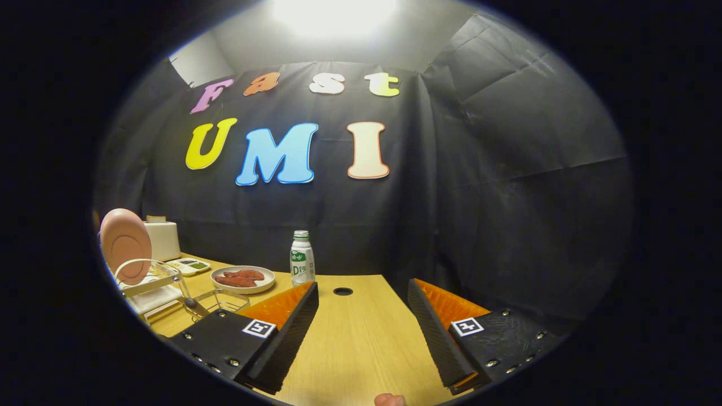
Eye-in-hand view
From the lens, the point at x=485, y=274 is about 47.1 centimetres away.
In this image, the point at x=221, y=234 is behind the wooden table located at x=361, y=338 by roughly 36.1 centimetres.
The camera depth at the green cap located at x=301, y=235 is 40.9 centimetres.
The point at x=393, y=217 lies at roughly 71.5 centimetres from the camera.
The estimated distance from the green cap located at x=301, y=235 to the point at x=221, y=234 is 48.1 centimetres.
The point at x=374, y=225 has a depth from the camera of 70.1 centimetres.
The wooden table located at x=361, y=338 and the point at x=485, y=274 are 46.0 centimetres apart.
The point at x=517, y=269 lies at roughly 36.2 centimetres from the camera.
